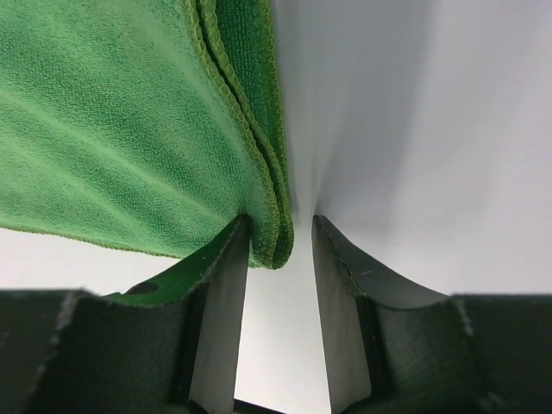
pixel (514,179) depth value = 5.0 in
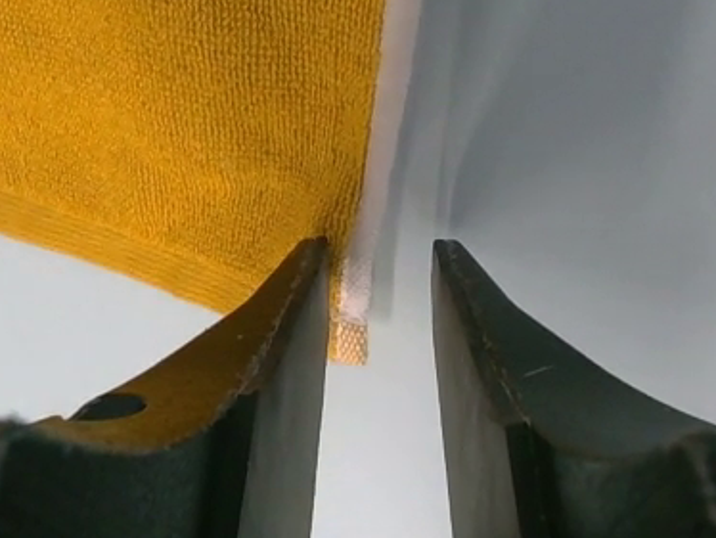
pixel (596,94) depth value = 5.3 in
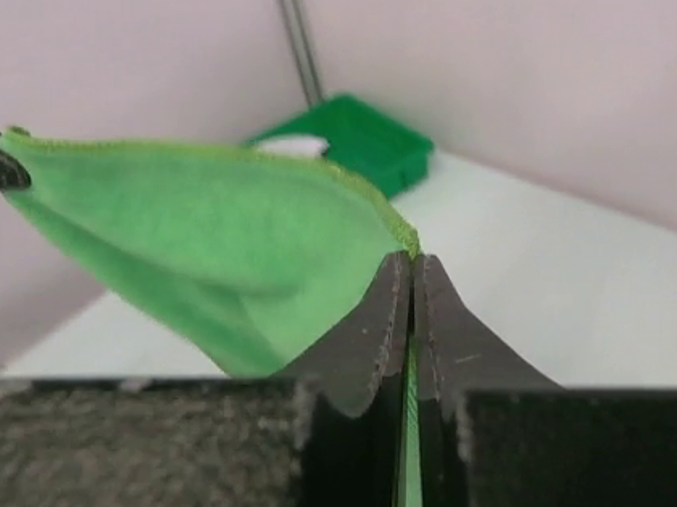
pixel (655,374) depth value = 24.8 in
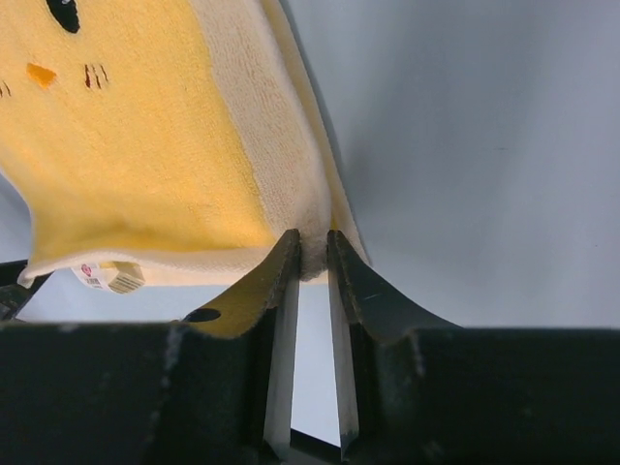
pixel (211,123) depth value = 6.4 in
